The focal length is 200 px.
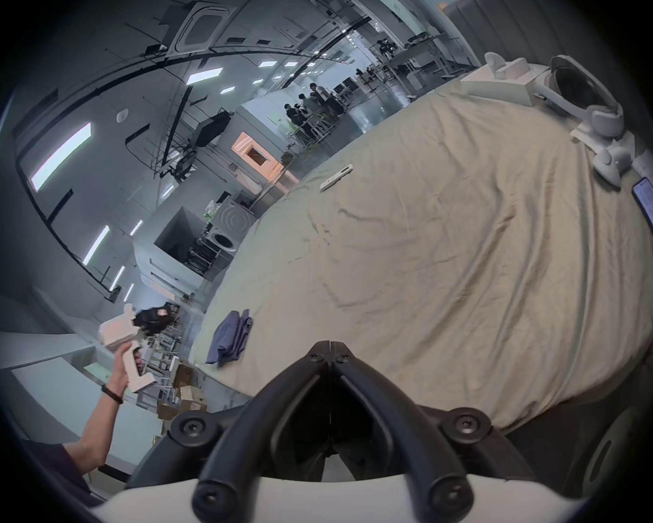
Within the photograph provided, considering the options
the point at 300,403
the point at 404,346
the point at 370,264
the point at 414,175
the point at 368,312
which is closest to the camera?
the point at 300,403

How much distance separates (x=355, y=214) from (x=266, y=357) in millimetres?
402

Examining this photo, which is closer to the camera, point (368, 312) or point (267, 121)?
point (368, 312)

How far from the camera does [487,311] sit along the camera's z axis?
0.559ft

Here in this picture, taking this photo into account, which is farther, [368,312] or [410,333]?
[368,312]

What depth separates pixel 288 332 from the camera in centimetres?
40.4

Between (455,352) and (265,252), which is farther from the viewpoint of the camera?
(265,252)

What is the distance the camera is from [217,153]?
20.570 feet

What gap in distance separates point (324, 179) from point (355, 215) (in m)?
0.45

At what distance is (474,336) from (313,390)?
0.636 feet

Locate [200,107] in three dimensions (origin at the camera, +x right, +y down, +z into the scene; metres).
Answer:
(-4.559, -5.512, 4.735)

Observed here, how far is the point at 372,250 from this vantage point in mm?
368

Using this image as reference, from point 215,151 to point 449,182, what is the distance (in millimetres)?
8540

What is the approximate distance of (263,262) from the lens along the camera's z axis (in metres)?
0.78

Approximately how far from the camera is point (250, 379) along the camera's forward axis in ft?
1.32

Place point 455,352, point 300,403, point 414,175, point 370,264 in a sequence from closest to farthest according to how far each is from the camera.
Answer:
point 300,403 < point 455,352 < point 370,264 < point 414,175

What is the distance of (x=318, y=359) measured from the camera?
3.42 inches

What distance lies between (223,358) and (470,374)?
26.51 inches

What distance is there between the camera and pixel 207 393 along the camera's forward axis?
1.57m

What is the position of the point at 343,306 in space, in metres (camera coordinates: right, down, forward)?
(0.030, 0.078, 0.340)

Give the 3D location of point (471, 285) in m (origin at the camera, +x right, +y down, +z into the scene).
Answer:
(0.178, 0.030, 0.200)

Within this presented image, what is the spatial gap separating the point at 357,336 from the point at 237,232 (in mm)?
2913

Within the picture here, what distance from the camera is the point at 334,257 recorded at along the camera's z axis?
443 millimetres
